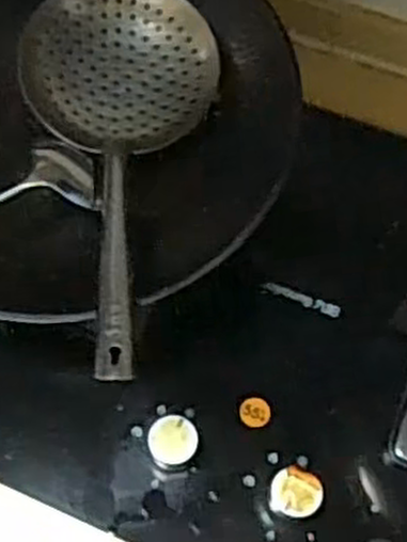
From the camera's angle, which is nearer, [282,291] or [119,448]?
[119,448]

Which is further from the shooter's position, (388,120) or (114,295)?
(388,120)

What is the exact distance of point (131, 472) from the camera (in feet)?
2.061

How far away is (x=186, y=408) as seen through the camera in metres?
0.650

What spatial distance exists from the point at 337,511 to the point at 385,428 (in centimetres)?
7.4

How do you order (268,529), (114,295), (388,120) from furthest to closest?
(388,120)
(268,529)
(114,295)

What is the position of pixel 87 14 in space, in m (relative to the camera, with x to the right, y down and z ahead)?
(-0.092, -0.202, 0.653)

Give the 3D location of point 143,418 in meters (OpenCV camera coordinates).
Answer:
(-0.047, 0.115, 0.645)

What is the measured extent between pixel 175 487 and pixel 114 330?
0.204m

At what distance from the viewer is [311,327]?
2.265ft

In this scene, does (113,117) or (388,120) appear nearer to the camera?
(113,117)

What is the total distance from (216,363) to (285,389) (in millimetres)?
59

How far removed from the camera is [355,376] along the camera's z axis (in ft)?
2.206

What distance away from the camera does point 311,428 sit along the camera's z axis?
65.7 centimetres

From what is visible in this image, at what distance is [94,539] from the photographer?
638 millimetres

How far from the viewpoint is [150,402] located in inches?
25.65

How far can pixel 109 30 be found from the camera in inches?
25.86

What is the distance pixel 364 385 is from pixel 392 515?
100 mm

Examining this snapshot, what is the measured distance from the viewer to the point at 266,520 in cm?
62.7

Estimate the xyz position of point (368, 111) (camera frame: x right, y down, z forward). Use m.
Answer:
(0.157, -0.153, 0.815)

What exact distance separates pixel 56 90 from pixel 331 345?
298mm

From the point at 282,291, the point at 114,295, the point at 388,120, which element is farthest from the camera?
the point at 388,120

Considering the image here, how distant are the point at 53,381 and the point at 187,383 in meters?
0.106
